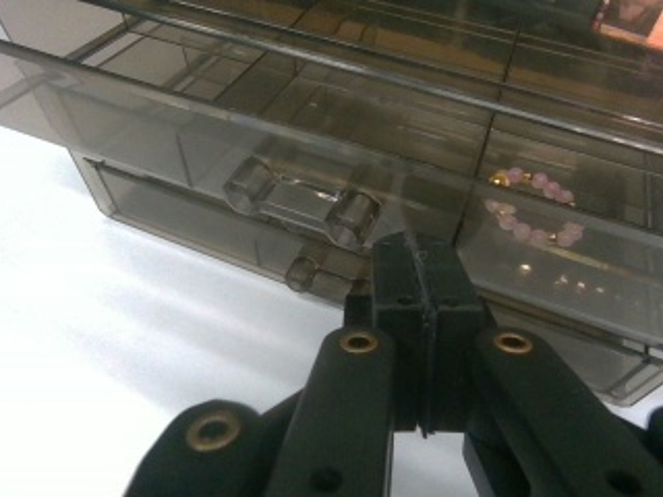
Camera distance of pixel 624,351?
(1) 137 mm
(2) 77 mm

1

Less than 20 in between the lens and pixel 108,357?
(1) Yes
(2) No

1

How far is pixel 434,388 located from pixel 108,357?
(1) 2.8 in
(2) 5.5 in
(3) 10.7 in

2

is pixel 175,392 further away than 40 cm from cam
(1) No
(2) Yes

1

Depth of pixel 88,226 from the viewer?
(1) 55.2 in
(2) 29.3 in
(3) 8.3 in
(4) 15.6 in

3

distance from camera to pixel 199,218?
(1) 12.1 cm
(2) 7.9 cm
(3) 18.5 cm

3

